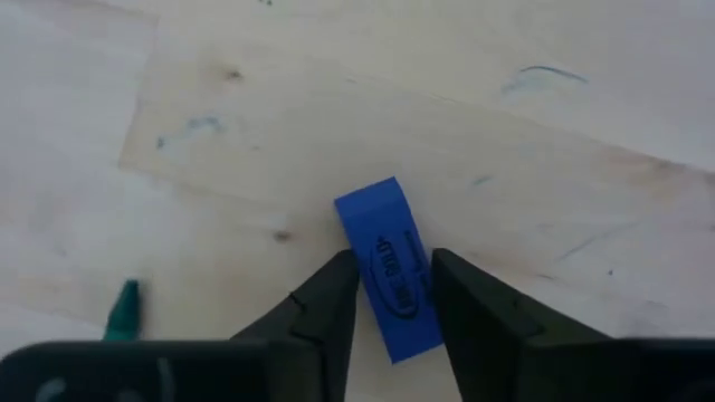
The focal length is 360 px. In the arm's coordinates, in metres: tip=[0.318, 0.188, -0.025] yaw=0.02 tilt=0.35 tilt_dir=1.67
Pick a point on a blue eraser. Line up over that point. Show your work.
Blue eraser: at (384, 259)
Where the gripper would land: (393, 267)
Error right in the picture ≈ -0.003 m
Error up in the picture ≈ 0.006 m
Picture right, in the arm's axes = (cos(yaw), sin(yaw)) = (cos(0.02), sin(0.02)) = (1.000, 0.020)
Picture up, in the arm's axes = (-sin(yaw), cos(yaw)) = (-0.020, 1.000)
Move = error right · picture right + error up · picture up = -0.003 · (1.000, 0.020) + 0.006 · (-0.020, 1.000) = (-0.003, 0.006) m
Goal = tip + move = (0.318, 0.188) + (-0.003, 0.006) = (0.315, 0.194) m
Distance to move = √((-0.003)² + 0.006²) = 0.007 m
Lined up before the move (within 0.02 m)? 0.007 < 0.02, so yes
